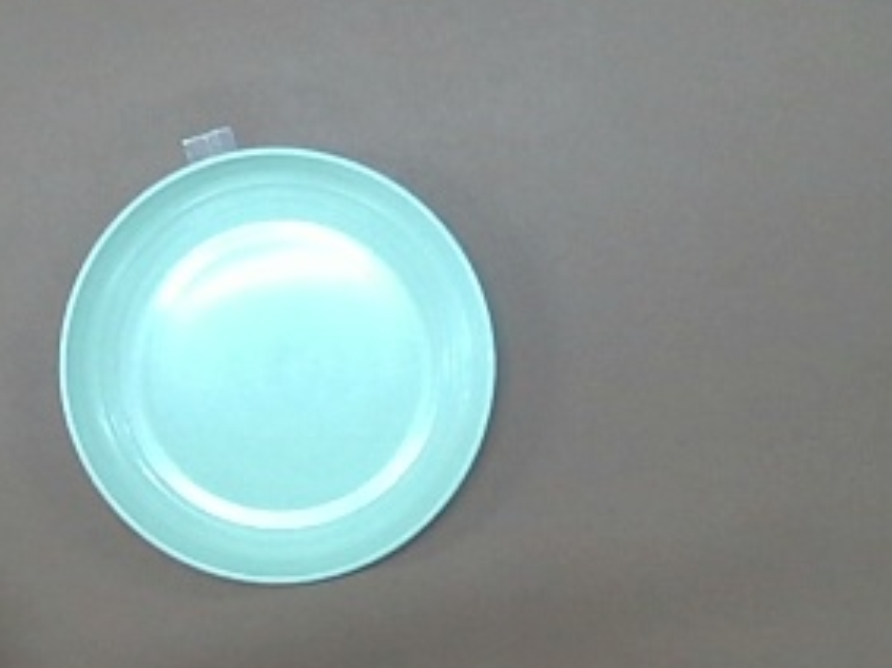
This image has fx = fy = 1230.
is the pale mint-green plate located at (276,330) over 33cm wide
nope
